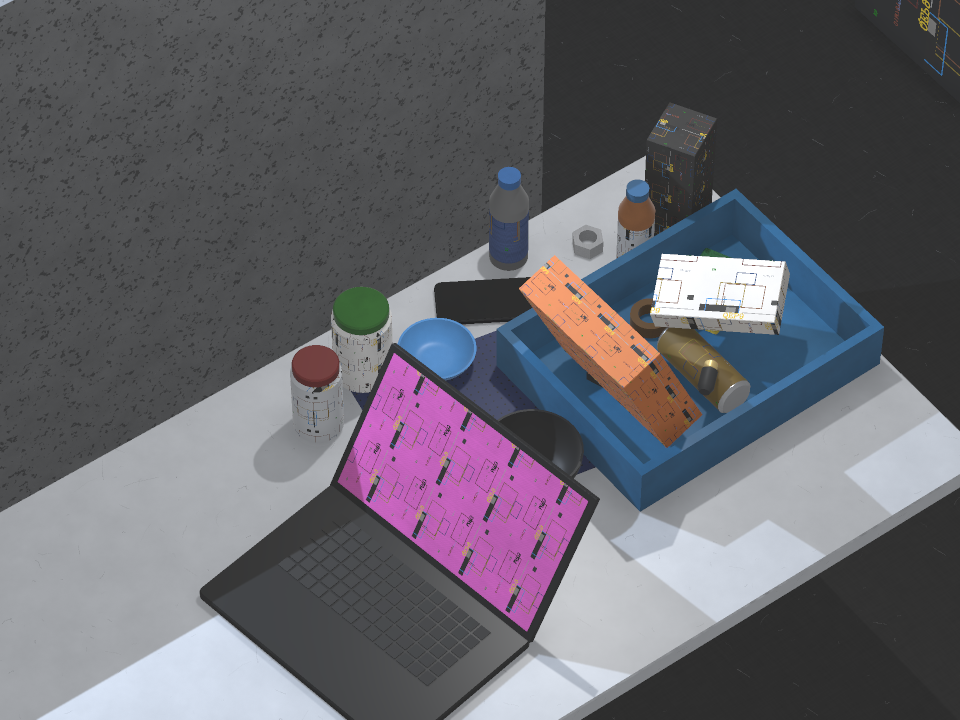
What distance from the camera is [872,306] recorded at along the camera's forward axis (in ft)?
20.640

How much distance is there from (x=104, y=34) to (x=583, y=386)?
767 millimetres

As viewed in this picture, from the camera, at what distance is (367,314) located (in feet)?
16.935

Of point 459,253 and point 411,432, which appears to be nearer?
point 411,432

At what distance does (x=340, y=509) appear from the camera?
511.6 cm

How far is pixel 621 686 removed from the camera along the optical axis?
4971 mm

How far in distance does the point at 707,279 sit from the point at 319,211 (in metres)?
0.679

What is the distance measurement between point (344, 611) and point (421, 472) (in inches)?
7.83

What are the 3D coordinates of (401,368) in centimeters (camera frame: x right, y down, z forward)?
(-9.8, 1.1, 504.8)

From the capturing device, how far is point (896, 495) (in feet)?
16.882

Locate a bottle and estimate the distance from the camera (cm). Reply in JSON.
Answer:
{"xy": [635, 217], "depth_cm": 529.7}

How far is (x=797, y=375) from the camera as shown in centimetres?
517.2

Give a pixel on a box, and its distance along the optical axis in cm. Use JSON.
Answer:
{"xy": [720, 294], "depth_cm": 521.1}

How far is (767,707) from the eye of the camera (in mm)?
5816

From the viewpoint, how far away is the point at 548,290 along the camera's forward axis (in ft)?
16.762

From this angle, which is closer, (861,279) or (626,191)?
(626,191)

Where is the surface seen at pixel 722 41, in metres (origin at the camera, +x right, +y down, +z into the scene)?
(0.398, -0.523, 6.650)

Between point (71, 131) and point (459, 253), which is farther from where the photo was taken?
point (459, 253)

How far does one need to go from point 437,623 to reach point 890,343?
57.43 inches
